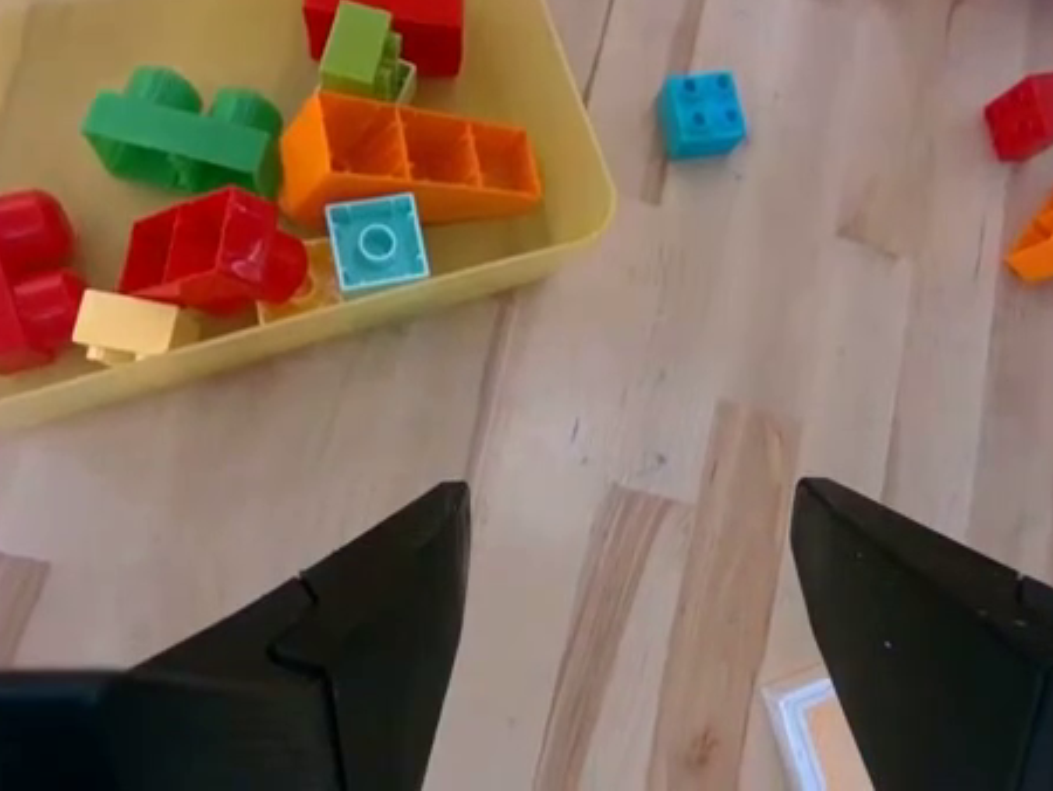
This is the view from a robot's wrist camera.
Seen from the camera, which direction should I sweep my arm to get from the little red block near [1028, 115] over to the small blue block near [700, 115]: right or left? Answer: Left
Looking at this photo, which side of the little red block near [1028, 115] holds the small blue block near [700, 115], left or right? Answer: Left
